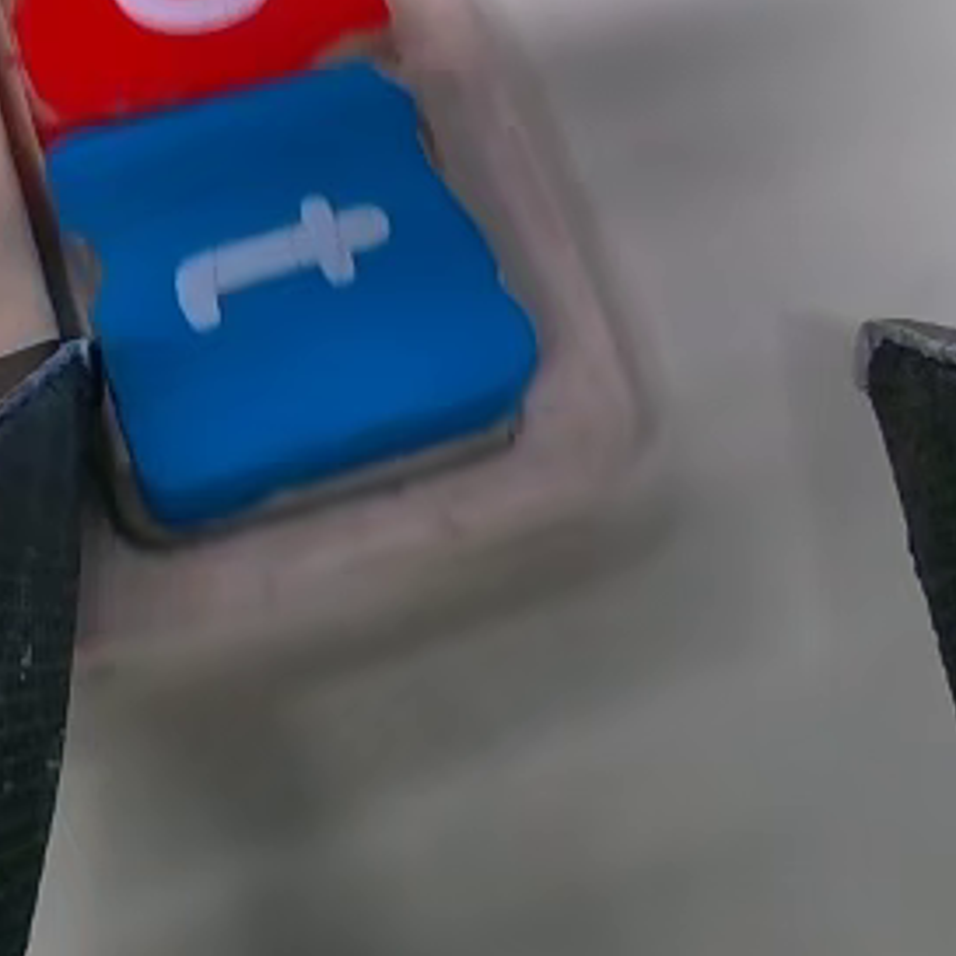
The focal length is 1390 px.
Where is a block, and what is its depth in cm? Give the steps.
Pixel: (306, 313)
Edge pixels: (244, 96), (354, 476)
Apparent size = sqrt((354 - 244)^2 + (476 - 96)^2) = 396 px
Actual size: about 3.0 cm
Depth = focal length * actual size / apparent size = 1390 * 3.0 / 396 = 10.5 cm
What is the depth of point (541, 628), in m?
0.101
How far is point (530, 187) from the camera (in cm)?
11.1
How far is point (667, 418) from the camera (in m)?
0.107
